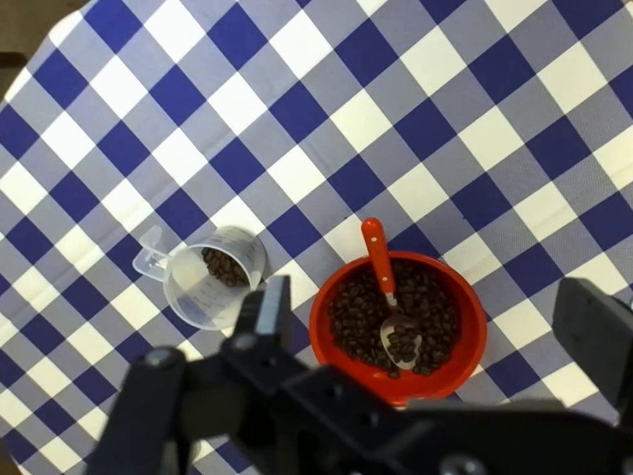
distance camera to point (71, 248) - 534 mm
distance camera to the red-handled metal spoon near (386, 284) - 429 mm
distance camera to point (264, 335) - 120 mm
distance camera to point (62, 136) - 495 mm
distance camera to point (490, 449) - 83 mm
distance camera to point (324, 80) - 439 mm
